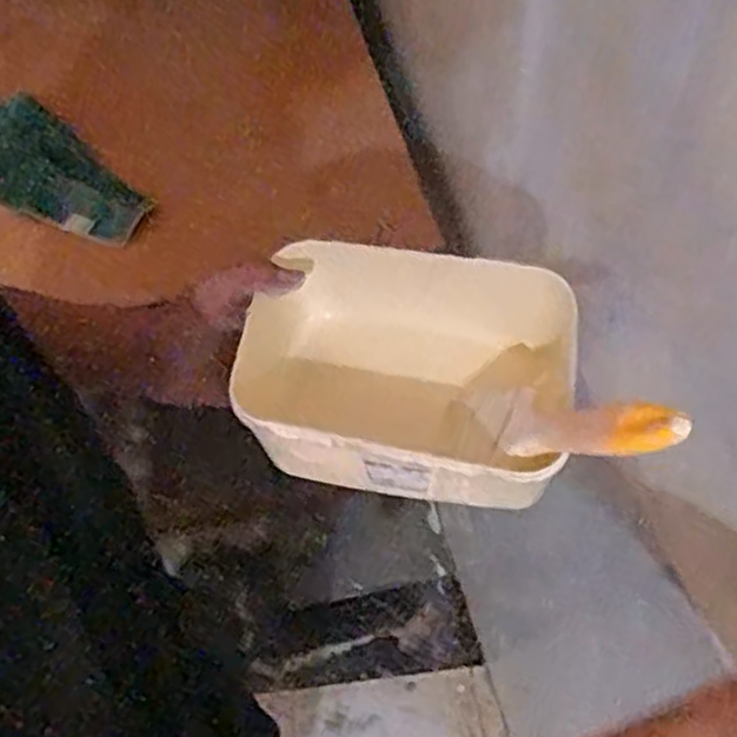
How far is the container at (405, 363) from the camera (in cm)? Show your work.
Edge pixels: (229, 376), (575, 374)
True span ≈ 21.2 cm
Span in the image = √((575 − 229)² + (376 − 374)²) = 346 px
Focal length ≈ 830 px
Distance = focal length × true span / span in the image = 830 × 21.2 / 346 = 50.9 cm
